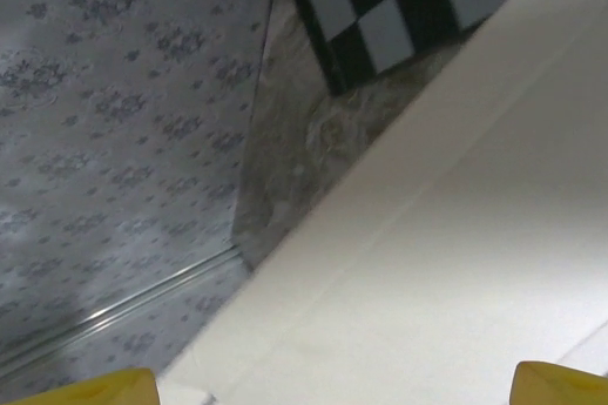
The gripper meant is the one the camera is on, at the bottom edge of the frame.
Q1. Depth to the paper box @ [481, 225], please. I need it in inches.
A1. 6.4 inches

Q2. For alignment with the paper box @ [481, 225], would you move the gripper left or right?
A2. right

